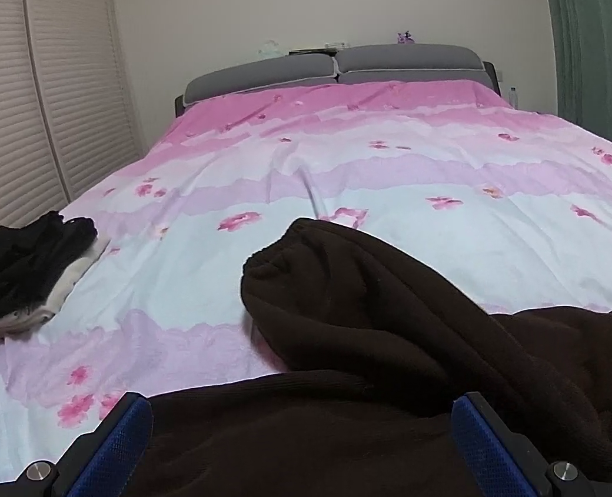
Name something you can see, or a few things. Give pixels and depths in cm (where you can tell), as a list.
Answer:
- brown pants [365,363]: 23.8 cm
- flowery bed cover [248,246]

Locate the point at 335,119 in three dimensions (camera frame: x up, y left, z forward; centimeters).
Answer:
(43.3, -9.9, 115.2)

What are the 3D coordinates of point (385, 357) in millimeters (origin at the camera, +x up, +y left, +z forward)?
(-71, -53, 228)

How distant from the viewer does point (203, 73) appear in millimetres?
2166

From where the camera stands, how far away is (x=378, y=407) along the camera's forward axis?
0.228 meters

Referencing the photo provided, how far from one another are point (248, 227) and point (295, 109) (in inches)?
42.96

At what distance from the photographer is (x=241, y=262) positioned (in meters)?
0.443

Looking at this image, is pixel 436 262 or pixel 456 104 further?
pixel 456 104

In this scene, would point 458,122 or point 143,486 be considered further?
point 458,122

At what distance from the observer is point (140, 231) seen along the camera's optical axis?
60.6 cm

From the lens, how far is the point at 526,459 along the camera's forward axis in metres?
0.063

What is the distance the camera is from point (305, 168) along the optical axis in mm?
707

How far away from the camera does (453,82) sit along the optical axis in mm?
1525

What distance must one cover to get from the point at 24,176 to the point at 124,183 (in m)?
0.844

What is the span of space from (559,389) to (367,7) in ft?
7.924

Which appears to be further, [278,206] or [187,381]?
[278,206]

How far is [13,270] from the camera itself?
1.246 ft

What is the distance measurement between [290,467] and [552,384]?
0.168 metres
